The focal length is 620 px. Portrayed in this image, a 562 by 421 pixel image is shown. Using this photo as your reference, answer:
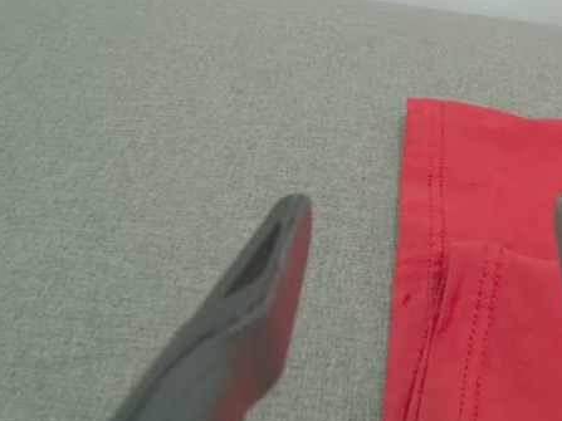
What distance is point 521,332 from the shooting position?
0.640ft

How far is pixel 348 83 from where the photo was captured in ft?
1.028

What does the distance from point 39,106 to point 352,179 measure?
15.5 cm

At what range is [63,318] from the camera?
0.220 metres

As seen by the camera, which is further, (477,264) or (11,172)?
(11,172)

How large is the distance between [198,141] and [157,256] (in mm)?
66

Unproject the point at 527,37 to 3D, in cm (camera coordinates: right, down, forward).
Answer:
(15.6, -11.1, 36.4)

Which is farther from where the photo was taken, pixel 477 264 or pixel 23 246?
pixel 23 246

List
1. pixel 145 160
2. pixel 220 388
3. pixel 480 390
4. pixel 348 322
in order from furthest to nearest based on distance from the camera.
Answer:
1. pixel 145 160
2. pixel 348 322
3. pixel 480 390
4. pixel 220 388

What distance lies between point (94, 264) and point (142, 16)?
0.656ft

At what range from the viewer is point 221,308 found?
86 millimetres

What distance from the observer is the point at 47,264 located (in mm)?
237

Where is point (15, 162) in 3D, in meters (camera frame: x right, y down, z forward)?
(-0.107, -0.021, 0.281)

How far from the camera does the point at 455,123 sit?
0.897ft

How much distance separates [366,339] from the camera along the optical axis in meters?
0.204

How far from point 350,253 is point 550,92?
16.0cm

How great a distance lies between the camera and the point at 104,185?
0.265 metres

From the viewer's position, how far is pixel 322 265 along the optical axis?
8.89 inches

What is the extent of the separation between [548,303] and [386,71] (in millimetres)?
166

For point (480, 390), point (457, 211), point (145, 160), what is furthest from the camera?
point (145, 160)

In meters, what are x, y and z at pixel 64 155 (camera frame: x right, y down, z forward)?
(-0.089, -0.024, 0.282)

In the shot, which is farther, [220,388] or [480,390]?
[480,390]

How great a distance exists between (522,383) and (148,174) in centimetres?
16.7
